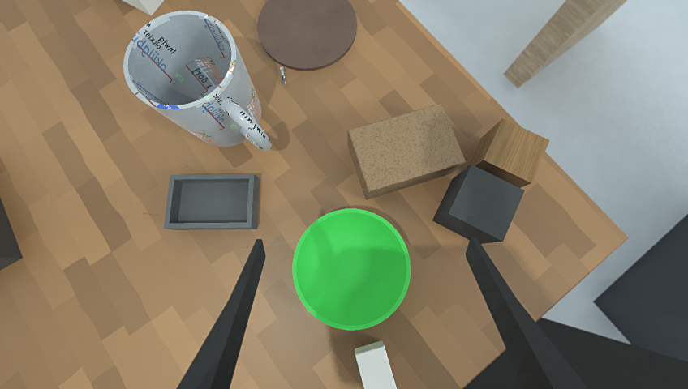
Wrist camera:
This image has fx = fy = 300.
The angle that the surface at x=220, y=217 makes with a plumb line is 90 degrees.
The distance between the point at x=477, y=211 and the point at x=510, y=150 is 56 mm.
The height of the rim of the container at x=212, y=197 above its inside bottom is 12 mm.
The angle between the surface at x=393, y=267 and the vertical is 42 degrees.
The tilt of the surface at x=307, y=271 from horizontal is 51 degrees.
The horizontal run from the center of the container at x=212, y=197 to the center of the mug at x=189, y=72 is 84 mm.
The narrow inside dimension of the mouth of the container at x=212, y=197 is 36 mm.
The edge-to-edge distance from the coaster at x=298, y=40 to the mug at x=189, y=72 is 36 mm.
